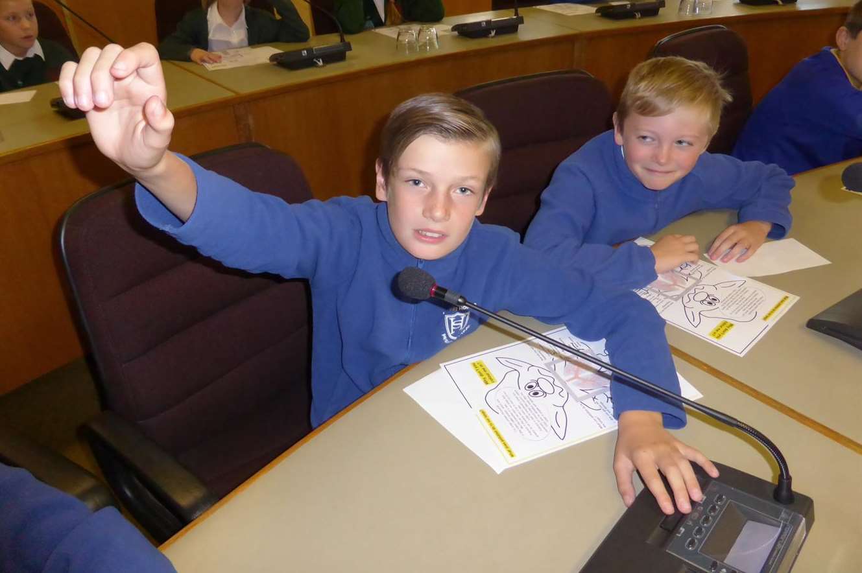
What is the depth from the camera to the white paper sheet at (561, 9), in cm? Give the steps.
Opposite edges: (535, 7), (594, 12)
True size across the view: about 30.8 cm
Size in pixels = sqrt((594 - 535)^2 + (12 - 7)^2) = 59 px
Focal length: about 600 px
Distance = focal length * true size / size in pixels = 600 * 30.8 / 59 = 313.2 cm
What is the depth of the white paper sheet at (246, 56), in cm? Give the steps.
Opposite edges: (202, 63), (273, 54)
True size across the view: about 29.4 cm
Size in pixels = sqrt((273 - 202)^2 + (63 - 54)^2) = 72 px
Distance = focal length * true size / size in pixels = 600 * 29.4 / 72 = 245.0 cm
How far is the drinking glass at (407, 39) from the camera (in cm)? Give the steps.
Opposite edges: (407, 26), (407, 53)
True size across the view: about 11.6 cm
Size in pixels = 53 - 26 = 27 px
Distance = focal length * true size / size in pixels = 600 * 11.6 / 27 = 257.8 cm
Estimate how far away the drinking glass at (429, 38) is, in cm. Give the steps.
Opposite edges: (427, 25), (427, 52)
True size across the view: about 11.3 cm
Size in pixels = 52 - 25 = 27 px
Distance = focal length * true size / size in pixels = 600 * 11.3 / 27 = 251.1 cm
